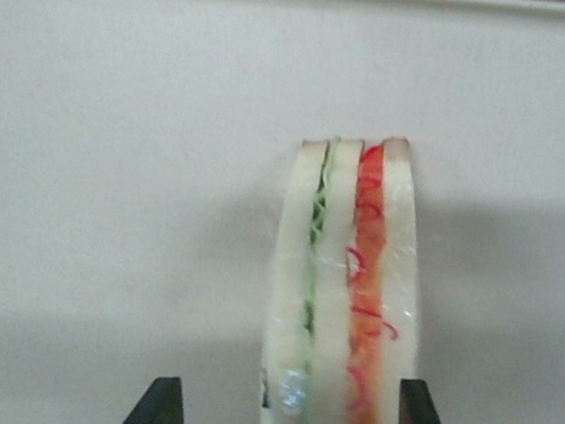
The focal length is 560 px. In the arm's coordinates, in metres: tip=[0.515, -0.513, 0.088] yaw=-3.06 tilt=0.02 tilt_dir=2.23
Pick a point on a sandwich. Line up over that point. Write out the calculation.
Sandwich: pixel (344, 301)
Going straight down, the gripper lands at: (294, 391)
Error right in the image ≈ 0.016 m
Error up in the image ≈ 0.023 m
Image right, in the arm's axes = (cos(yaw), sin(yaw)) = (cos(-3.06), sin(-3.06)) = (-0.997, -0.082)
Image up, in the arm's axes = (-sin(yaw), cos(yaw)) = (0.082, -0.997)
Move = error right × image right + error up × image up = 0.016 × (-0.997, -0.082) + 0.023 × (0.082, -0.997) = (-0.014, -0.024) m
New position = tip + move = (0.515, -0.513) + (-0.014, -0.024) = (0.501, -0.537) m
Length of the move = √((-0.014)² + (-0.024)²) = 0.028 m
Lined up to begin with (within 0.02 m)? 0.028 ≥ 0.02, so no
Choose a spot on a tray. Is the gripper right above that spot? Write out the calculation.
Tray: pixel (87, 159)
Going straight down, the gripper lands at: (294, 391)
Error right in the image ≈ -0.092 m
Error up in the image ≈ 0.066 m
Image right, in the arm's axes = (cos(yaw), sin(yaw)) = (cos(-3.06), sin(-3.06)) = (-0.997, -0.082)
Image up, in the arm's axes = (-sin(yaw), cos(yaw)) = (0.082, -0.997)
Move = error right × image right + error up × image up = -0.092 × (-0.997, -0.082) + 0.066 × (0.082, -0.997) = (0.097, -0.058) m
New position = tip + move = (0.515, -0.513) + (0.097, -0.058) = (0.612, -0.571) m
Length of the move = √(0.097² + (-0.058)²) = 0.113 m
Lined up (within 0.02 m)? 0.113 ≥ 0.02, so no
